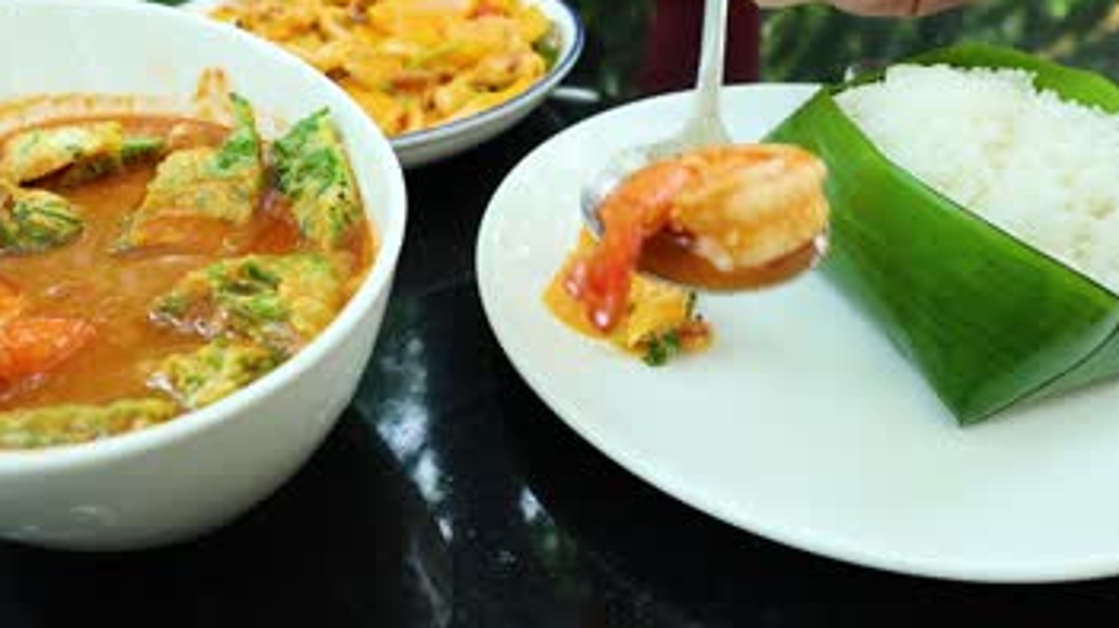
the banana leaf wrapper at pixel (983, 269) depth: 468 millimetres
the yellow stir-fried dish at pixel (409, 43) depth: 685 millimetres
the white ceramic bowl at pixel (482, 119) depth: 590 millimetres
